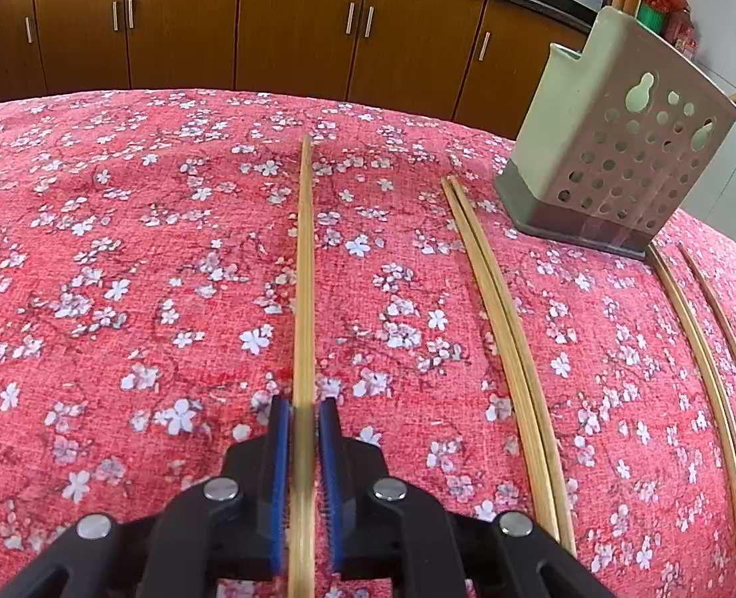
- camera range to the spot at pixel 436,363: 15.0 centimetres
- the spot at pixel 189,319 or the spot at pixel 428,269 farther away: the spot at pixel 428,269
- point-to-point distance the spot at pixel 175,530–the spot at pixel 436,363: 11.0 centimetres
